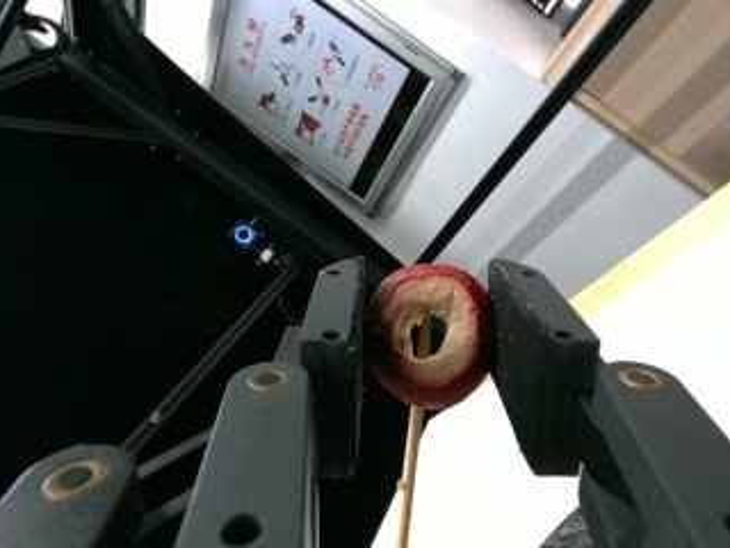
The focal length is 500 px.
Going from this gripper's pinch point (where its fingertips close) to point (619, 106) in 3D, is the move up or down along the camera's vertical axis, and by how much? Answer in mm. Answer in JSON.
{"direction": "up", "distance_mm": 462}

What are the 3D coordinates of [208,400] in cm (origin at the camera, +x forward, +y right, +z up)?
(133.8, -41.5, -33.8)

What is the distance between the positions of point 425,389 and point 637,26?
4.636 feet

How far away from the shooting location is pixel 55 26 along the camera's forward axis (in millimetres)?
1513

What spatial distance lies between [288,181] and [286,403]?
162.9 cm

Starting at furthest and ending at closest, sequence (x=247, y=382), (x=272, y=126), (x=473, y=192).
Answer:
(x=272, y=126) > (x=473, y=192) > (x=247, y=382)

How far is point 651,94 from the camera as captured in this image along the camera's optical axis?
1.252m

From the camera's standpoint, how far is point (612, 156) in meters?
1.337

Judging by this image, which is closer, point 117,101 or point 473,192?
point 473,192

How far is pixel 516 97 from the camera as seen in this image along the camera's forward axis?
1.385 metres

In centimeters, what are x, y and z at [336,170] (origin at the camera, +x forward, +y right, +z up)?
(181.0, -10.1, 37.8)

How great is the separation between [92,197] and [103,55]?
0.486 metres

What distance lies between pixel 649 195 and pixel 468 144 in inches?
21.18

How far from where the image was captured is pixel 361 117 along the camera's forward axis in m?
1.645

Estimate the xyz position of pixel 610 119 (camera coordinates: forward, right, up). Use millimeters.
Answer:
(1299, 662, 415)

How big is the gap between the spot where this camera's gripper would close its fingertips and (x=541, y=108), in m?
1.093

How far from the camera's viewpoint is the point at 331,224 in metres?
1.651

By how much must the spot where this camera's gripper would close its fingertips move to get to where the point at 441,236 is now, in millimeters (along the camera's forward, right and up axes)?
(1281, 203, 115)

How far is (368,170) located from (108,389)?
104.6 centimetres

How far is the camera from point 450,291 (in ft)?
0.375

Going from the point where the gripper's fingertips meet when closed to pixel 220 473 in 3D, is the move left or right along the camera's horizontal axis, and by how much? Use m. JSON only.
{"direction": "left", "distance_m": 0.030}

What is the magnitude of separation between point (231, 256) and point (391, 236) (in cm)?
58.5

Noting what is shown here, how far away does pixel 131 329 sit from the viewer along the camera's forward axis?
4.476ft

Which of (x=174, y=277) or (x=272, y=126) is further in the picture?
(x=272, y=126)

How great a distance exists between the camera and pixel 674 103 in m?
1.241

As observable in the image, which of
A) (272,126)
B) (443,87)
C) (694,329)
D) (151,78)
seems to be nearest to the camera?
(694,329)

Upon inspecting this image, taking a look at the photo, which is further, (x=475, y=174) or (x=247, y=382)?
(x=475, y=174)
